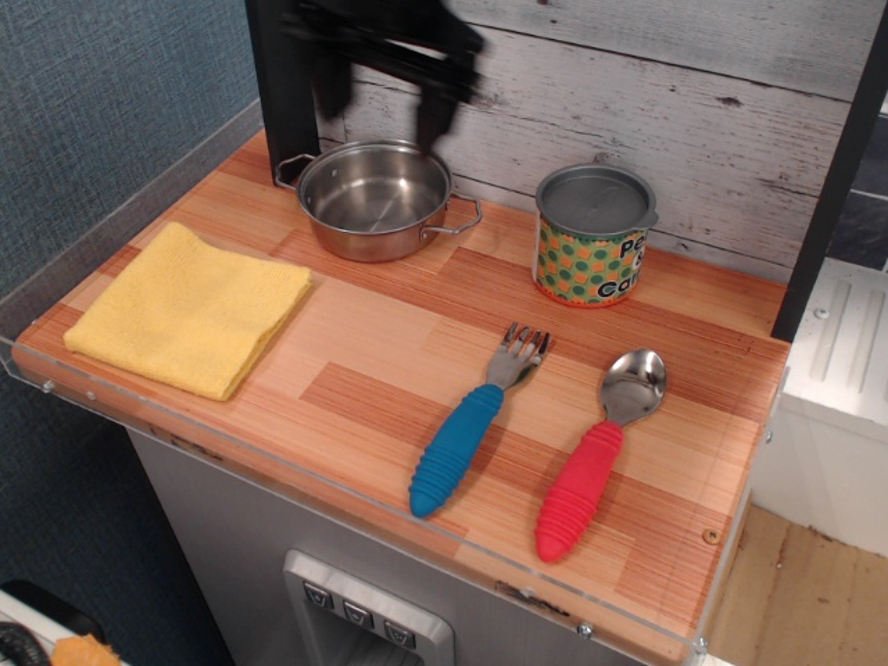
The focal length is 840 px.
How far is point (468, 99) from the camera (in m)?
0.379
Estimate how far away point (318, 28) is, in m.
0.392
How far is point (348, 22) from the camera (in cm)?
37.2
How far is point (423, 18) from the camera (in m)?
0.372
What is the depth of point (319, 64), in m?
0.398
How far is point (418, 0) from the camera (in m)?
0.372
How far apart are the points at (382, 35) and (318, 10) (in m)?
0.045
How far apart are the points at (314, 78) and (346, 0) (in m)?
0.051
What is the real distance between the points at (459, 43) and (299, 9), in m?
0.086
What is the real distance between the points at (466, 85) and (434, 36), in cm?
2.5
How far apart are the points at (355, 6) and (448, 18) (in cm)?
4.1
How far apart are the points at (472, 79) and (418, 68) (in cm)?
2.6
